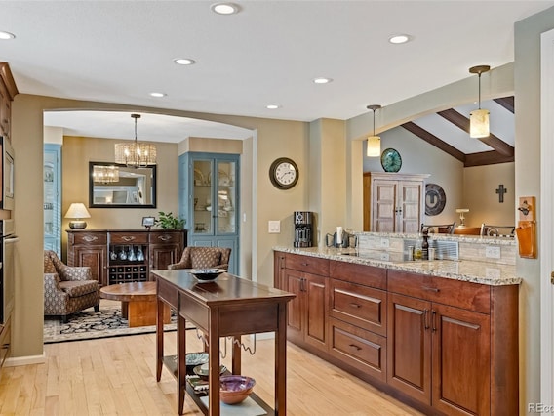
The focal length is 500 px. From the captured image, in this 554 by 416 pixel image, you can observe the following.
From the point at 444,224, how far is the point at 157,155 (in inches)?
211

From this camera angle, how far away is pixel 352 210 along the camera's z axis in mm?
5216

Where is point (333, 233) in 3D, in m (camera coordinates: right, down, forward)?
(0.59, 0.27, 5.22)

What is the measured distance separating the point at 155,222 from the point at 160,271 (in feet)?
14.4

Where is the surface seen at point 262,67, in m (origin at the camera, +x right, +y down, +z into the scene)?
(-0.10, -0.99, 3.51)

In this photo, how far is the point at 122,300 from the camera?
536cm

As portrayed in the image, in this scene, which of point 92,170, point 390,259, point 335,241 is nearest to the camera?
point 390,259

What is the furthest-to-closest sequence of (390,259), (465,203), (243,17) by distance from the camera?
(465,203)
(390,259)
(243,17)

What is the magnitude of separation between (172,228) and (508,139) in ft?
19.2

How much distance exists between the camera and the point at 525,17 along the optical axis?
2622 mm

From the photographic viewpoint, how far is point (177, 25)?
2.74 metres

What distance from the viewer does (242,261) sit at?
25.2 feet

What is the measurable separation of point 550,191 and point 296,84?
2082 millimetres

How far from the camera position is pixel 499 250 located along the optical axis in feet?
11.3

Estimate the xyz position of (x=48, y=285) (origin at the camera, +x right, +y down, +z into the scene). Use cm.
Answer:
(-258, 87, 560)

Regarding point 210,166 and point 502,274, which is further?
point 210,166

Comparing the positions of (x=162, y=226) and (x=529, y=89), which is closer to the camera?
(x=529, y=89)

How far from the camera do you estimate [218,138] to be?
26.0 ft

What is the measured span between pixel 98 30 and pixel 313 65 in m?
1.43

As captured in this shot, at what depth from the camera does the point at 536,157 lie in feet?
8.65

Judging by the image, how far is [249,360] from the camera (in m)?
4.37

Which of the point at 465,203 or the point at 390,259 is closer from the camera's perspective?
the point at 390,259

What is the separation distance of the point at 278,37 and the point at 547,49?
4.73 feet
